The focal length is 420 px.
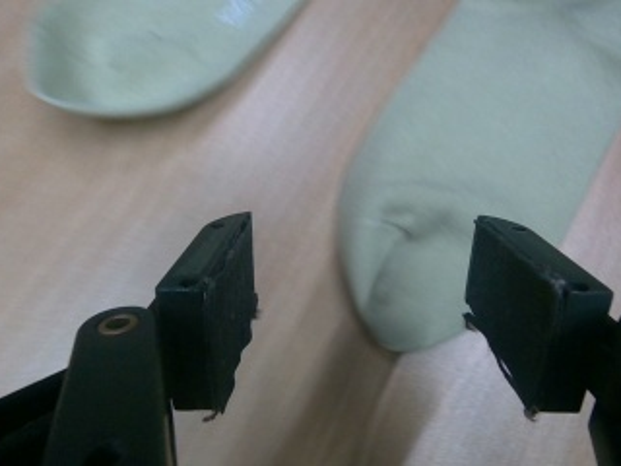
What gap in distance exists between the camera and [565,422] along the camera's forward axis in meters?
0.123

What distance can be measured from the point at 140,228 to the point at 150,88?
55 mm

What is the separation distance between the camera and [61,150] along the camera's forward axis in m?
0.152

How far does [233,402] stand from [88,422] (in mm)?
81

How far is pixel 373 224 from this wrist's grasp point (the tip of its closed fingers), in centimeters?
2.7

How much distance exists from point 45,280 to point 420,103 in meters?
0.142

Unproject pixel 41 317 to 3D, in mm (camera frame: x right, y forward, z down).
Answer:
(-85, 135, 27)

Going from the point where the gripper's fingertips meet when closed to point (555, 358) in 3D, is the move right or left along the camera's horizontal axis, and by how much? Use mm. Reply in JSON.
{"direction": "right", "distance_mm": 30}

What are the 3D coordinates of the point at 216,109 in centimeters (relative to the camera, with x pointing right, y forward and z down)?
(-3.5, 15.6, -4.5)

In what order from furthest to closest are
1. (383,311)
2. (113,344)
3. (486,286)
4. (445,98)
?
(445,98)
(383,311)
(486,286)
(113,344)

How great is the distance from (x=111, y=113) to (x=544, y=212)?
15.4 cm

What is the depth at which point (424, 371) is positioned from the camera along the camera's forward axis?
0.421ft

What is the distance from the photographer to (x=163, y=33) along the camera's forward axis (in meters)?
0.167

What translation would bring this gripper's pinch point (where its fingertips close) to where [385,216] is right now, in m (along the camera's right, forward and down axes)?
(0.011, 0.023, -0.013)

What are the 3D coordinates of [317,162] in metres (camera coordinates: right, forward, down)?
(0.003, 0.150, -0.025)

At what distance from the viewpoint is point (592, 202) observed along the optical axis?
0.144m

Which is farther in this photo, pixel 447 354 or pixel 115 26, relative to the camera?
pixel 115 26

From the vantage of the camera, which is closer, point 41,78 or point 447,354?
point 447,354

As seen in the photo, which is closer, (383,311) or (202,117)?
(383,311)

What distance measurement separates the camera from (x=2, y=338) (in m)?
0.133

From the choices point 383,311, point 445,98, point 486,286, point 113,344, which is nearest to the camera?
point 113,344

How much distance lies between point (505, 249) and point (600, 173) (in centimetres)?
9.1

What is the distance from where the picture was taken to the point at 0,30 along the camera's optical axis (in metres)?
0.168

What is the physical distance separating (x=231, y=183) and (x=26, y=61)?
3.77 inches

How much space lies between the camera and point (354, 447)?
0.401 feet

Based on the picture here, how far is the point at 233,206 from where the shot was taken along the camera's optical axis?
0.476ft

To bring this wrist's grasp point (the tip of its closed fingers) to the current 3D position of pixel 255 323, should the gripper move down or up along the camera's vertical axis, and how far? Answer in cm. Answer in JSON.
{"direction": "down", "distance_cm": 2.1}
